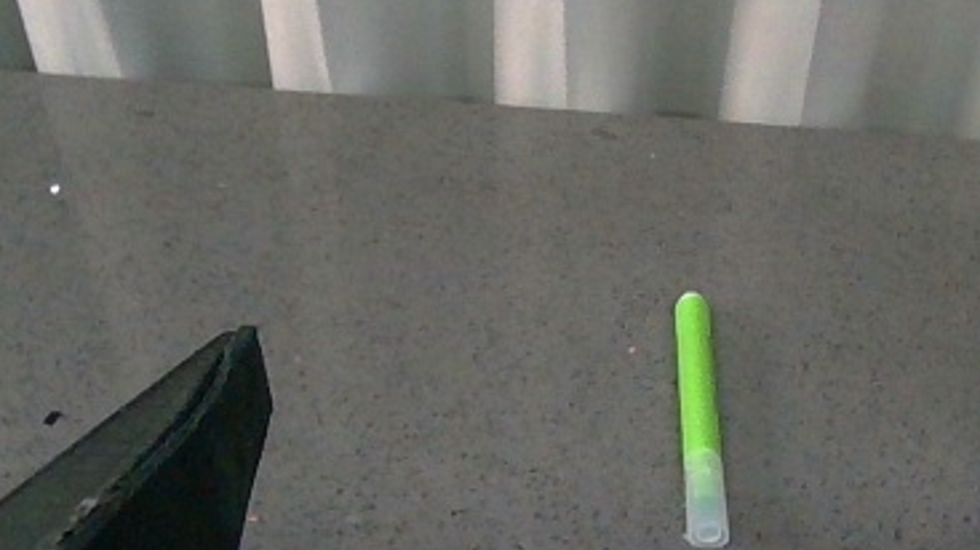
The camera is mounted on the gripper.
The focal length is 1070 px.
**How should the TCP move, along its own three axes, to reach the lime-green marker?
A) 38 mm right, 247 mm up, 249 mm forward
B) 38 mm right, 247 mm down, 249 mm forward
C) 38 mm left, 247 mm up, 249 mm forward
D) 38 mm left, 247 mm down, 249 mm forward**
B

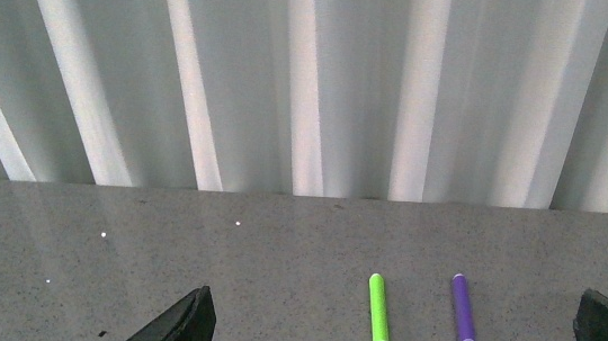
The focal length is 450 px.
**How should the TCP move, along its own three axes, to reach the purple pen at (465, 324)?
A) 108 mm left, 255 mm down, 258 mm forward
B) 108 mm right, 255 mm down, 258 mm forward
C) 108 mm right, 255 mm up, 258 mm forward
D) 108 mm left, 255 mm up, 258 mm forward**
B

